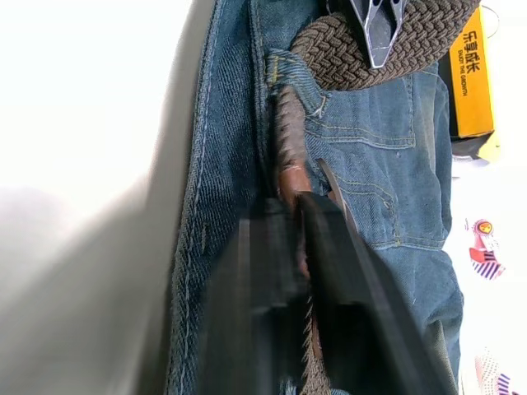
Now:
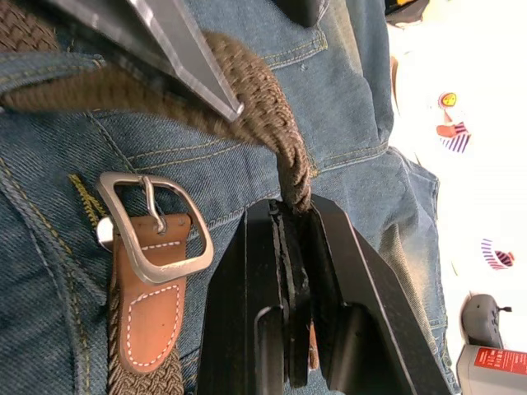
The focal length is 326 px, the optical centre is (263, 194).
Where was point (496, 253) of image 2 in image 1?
[513, 393]
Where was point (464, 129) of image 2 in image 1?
[494, 258]
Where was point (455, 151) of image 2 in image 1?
[484, 276]
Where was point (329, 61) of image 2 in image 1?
[414, 157]
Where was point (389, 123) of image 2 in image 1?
[447, 224]
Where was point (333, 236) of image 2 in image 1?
on the gripper
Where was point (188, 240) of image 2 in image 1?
hidden
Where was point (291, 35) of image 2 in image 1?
[394, 127]
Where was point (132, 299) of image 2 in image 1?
hidden
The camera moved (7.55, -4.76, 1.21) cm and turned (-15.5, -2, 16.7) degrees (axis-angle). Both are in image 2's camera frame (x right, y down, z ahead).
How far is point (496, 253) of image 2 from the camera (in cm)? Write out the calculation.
In image 1: (513, 393)
Lens distortion: small
Without the rotation = (513, 393) rotated by (15.5, 2, -16.7) degrees = (540, 219)
Disparity in x = 540 - 496 = 44 px
Pixels from centre = 540 - 263 = 277 px
Depth = (focal length × move right - pixels from centre × move ahead) / disparity = (326 × 7.55 - 277 × 1.21) / 44 = (2461.3 - 335.17) / 44 = 2126.13 / 44 = 48.3 cm
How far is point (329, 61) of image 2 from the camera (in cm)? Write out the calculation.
In image 1: (414, 157)
Lens distortion: small
Without the rotation = (414, 157) rotated by (15.5, 2, -16.7) degrees = (410, 12)
Disparity in x = 410 - 329 = 81 px
Pixels from centre = 410 - 263 = 147 px
Depth = (focal length × move right - pixels from centre × move ahead) / disparity = (326 × 7.55 - 147 × 1.21) / 81 = (2461.3 - 177.87) / 81 = 2283.43 / 81 = 28.2 cm
